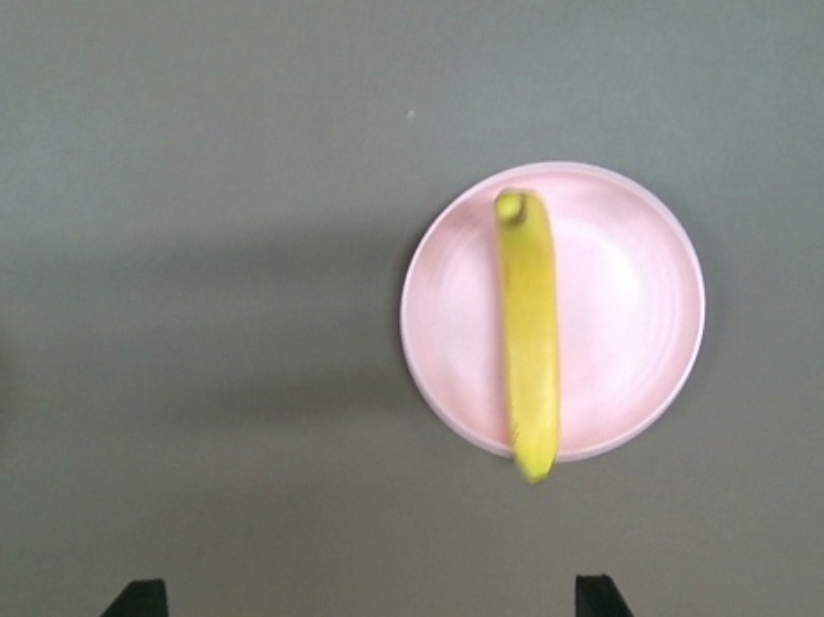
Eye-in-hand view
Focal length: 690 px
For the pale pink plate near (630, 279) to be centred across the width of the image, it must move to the left.
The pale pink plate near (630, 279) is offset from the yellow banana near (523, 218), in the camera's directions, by 8.2 cm right, 2.7 cm down and 7.5 cm forward.
